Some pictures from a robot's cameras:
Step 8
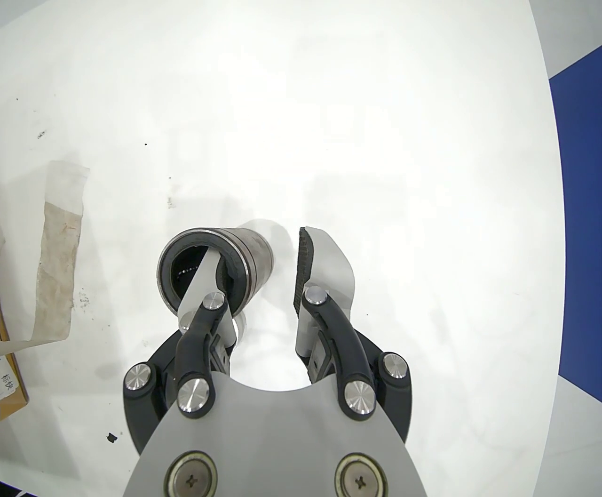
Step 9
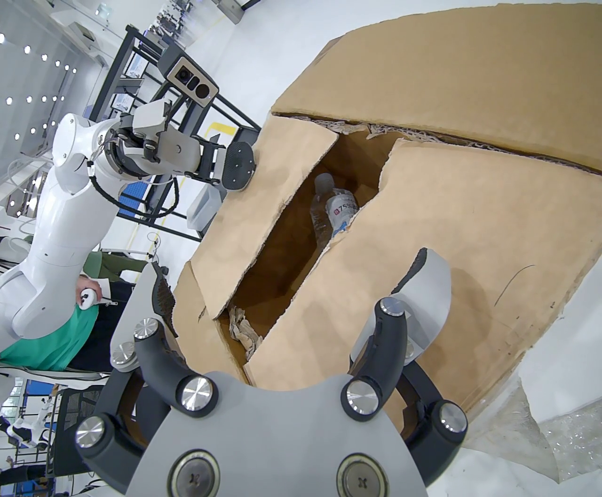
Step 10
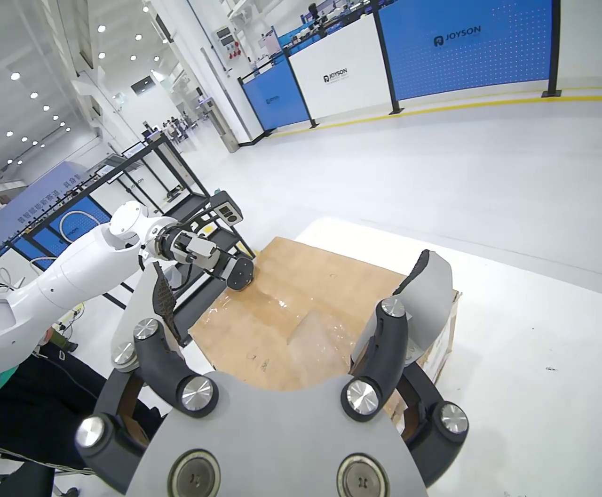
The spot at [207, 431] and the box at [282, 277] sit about 0.32 m from each other.
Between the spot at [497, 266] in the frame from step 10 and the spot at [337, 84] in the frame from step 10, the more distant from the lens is the spot at [337, 84] in the frame from step 10.
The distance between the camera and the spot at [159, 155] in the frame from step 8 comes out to 0.19 m.
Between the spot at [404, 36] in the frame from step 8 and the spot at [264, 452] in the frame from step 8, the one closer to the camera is the spot at [264, 452] in the frame from step 8.
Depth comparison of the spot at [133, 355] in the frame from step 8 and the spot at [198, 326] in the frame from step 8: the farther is the spot at [133, 355] in the frame from step 8.
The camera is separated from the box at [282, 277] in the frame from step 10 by 0.37 m.
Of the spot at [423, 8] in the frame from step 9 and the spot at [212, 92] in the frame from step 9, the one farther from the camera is the spot at [423, 8] in the frame from step 9.
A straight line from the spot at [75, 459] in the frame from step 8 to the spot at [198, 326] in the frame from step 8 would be 0.33 m long.
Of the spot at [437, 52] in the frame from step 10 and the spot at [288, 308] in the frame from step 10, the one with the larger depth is the spot at [437, 52] in the frame from step 10.
